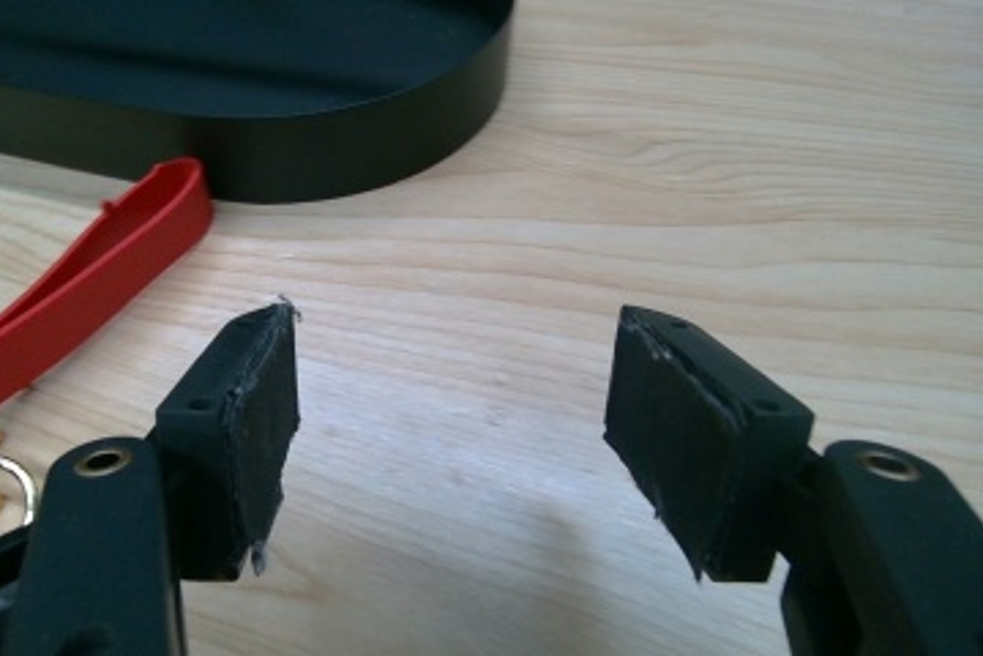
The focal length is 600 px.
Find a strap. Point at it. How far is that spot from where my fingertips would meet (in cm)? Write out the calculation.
Where the fingertips would meet: at (452, 362), depth: about 11.2 cm
Strap: at (61, 321), depth: about 13.9 cm
Ahead = object depth - fingertip depth = 13.9 - 11.2 = 2.7 cm
Right of the fingertips: about -9.0 cm
Down from the fingertips: about -0.8 cm
Total distance = sqrt(ahead^2 + right^2 + down^2) = sqrt(2.7^2 + (-9.0)^2 + (-0.8)^2) = 9.4 cm
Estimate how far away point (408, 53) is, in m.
0.22
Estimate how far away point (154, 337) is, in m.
0.15
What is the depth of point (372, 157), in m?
0.17
